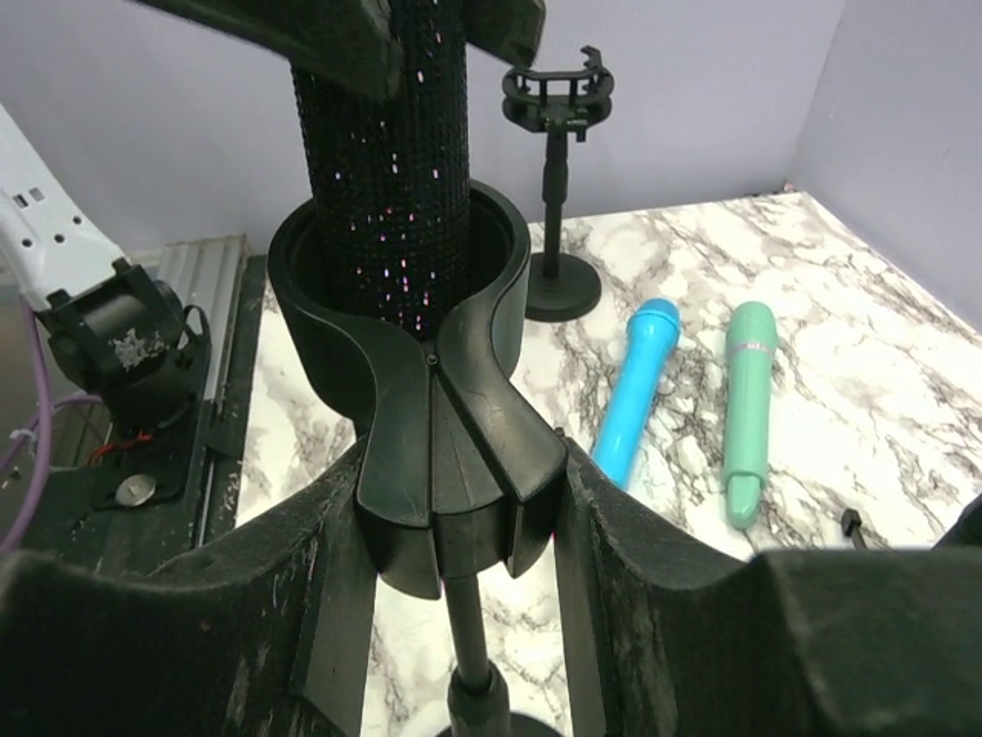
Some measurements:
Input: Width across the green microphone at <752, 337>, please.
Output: About 3.2 centimeters.
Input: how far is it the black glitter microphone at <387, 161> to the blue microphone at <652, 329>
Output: About 44.9 centimeters.
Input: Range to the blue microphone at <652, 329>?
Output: The blue microphone at <652, 329> sits about 54.4 centimeters away.
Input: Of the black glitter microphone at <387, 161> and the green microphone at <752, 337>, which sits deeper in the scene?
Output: The green microphone sits farther back.
